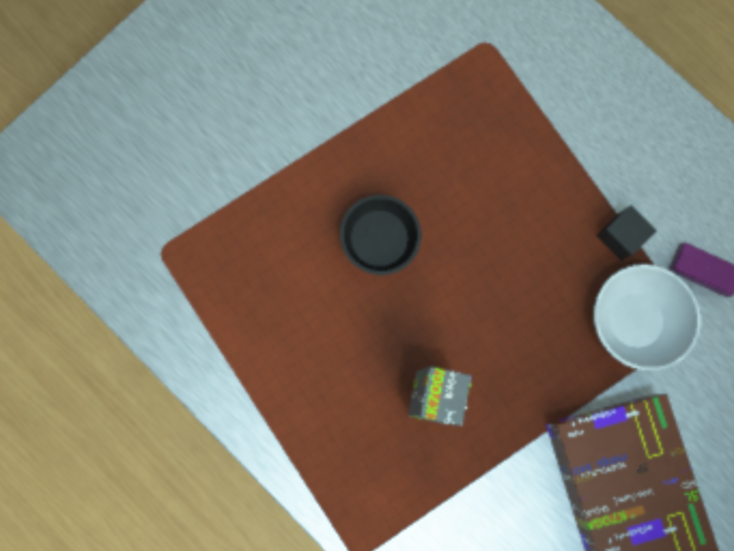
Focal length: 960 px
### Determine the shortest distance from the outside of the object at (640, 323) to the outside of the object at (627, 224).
0.011 m.

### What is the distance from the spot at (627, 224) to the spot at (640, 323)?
0.101 m.

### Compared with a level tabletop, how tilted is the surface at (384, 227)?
0 deg.

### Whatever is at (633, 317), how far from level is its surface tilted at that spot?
0 deg.

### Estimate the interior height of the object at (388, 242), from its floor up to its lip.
0.020 m.

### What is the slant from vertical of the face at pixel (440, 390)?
89 deg.

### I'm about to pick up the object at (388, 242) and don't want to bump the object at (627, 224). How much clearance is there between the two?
0.180 m.

